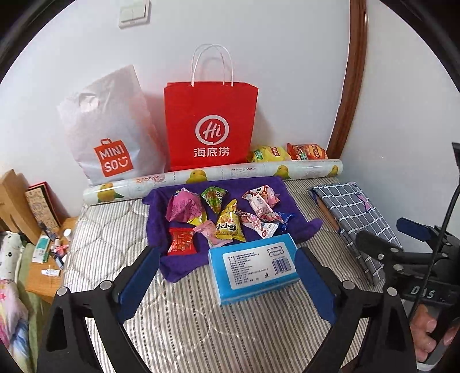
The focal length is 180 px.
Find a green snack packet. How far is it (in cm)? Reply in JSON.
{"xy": [213, 194], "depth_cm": 40.2}
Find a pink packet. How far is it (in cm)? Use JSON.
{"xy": [184, 207], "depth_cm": 35.5}
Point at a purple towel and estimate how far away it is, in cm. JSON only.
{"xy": [174, 267], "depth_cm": 29.2}
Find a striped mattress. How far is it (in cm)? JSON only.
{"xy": [179, 329], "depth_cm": 22.5}
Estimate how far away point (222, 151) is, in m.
0.47
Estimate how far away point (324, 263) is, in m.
0.34
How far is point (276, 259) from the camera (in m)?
0.28
